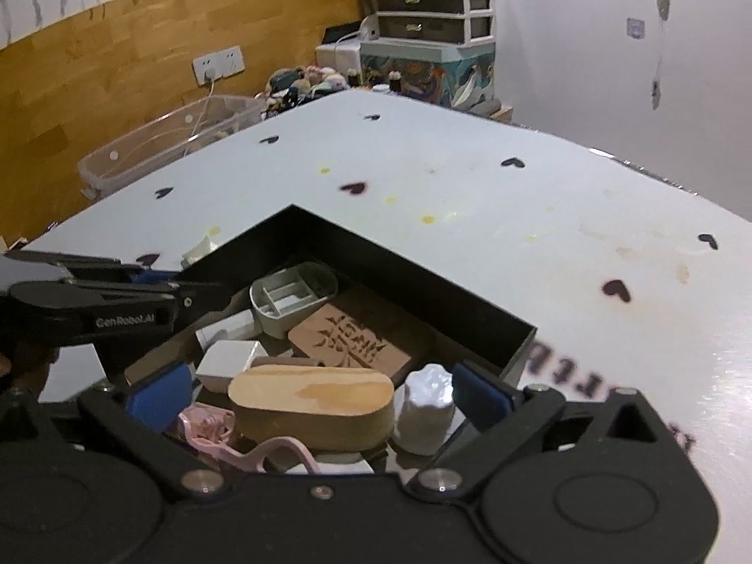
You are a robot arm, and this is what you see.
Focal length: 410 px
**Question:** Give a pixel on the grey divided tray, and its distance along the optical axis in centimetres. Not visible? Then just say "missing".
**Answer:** (293, 296), 30 cm

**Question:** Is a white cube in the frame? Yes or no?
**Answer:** yes

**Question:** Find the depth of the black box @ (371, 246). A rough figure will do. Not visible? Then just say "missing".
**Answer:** 25 cm

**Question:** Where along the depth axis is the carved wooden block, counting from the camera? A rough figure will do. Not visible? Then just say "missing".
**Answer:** 25 cm

